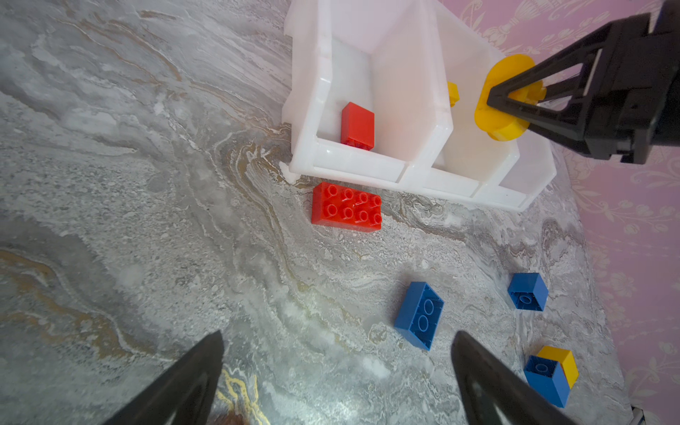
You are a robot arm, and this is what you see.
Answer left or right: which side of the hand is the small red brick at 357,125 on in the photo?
right

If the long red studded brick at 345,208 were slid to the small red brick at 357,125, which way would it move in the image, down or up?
up

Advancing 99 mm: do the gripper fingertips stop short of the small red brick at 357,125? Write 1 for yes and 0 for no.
1

